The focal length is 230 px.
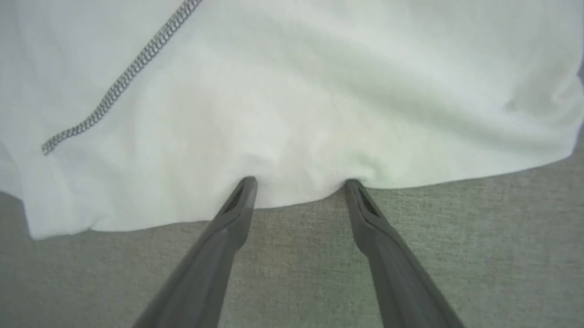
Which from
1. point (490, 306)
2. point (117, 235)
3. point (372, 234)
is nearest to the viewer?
point (372, 234)

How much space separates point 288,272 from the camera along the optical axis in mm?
118

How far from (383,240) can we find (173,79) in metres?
0.11

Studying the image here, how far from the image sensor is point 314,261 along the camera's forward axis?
115 mm

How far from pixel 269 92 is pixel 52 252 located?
0.591 ft

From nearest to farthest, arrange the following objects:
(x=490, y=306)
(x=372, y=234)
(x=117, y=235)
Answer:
1. (x=372, y=234)
2. (x=490, y=306)
3. (x=117, y=235)

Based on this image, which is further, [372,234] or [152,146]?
[152,146]

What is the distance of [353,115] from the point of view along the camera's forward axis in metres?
0.10

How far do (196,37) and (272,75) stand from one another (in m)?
0.04

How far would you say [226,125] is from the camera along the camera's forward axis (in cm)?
10.7

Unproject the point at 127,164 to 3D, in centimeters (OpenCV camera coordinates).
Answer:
(-8.4, 0.1, 11.3)

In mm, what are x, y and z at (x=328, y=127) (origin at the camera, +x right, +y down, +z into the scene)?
(16, -15, 102)

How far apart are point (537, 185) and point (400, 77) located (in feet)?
0.26

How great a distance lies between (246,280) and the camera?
122 millimetres

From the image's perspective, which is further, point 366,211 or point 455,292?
point 455,292

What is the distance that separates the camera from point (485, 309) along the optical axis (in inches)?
4.04

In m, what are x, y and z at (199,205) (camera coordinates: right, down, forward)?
(-0.048, 0.023, 0.116)

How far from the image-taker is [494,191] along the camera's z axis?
0.10 meters

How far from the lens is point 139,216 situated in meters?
0.12

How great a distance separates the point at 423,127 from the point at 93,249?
0.20 meters

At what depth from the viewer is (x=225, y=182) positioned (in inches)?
4.40

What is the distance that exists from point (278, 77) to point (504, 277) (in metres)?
0.14
